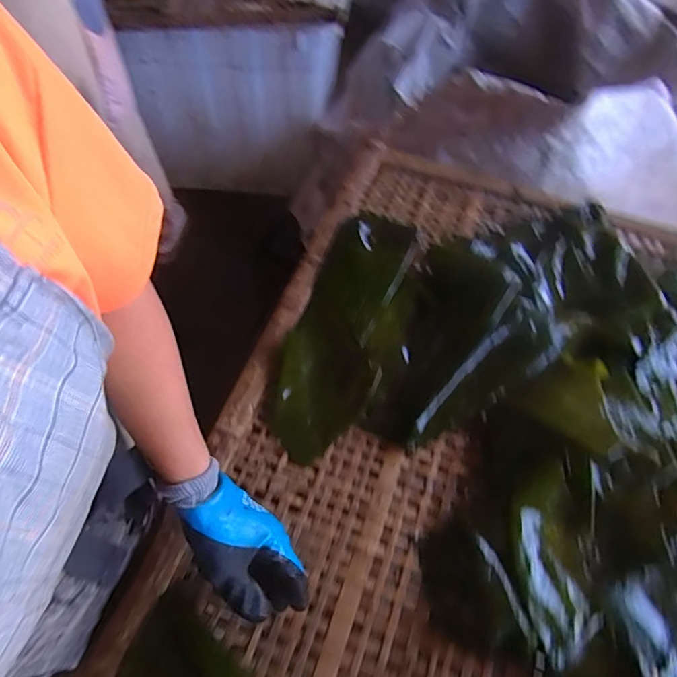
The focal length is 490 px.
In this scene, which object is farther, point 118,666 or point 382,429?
point 382,429

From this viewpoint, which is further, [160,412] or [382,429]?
[382,429]

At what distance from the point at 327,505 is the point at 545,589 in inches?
9.64

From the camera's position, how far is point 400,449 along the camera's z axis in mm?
604

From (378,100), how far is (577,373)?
1071 millimetres

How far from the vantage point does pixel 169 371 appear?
1.361ft

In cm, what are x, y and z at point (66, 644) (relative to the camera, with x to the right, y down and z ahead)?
(-25.1, 28.3, 44.9)

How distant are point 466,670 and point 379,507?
0.578ft

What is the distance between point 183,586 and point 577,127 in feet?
2.932

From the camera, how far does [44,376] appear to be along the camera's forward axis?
222 millimetres

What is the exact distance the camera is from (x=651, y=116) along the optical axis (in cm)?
88.6

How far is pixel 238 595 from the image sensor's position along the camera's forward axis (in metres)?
0.428

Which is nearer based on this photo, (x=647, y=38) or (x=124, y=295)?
(x=124, y=295)

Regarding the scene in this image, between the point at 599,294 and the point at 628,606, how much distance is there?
0.397 meters

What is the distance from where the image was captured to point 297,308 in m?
0.701

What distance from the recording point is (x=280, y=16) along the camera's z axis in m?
1.131

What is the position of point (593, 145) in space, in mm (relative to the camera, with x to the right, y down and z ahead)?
(453, -343, 864)

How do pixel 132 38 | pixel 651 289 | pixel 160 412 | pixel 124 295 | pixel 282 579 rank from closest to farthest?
pixel 124 295, pixel 160 412, pixel 282 579, pixel 651 289, pixel 132 38

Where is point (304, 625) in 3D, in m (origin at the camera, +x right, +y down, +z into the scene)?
(-0.035, 0.298, 0.505)

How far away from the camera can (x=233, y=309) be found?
60.42 inches

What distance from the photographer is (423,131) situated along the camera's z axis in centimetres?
101.8

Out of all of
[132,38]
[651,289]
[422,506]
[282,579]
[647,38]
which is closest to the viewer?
[282,579]

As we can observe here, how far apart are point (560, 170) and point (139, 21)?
3.168 feet
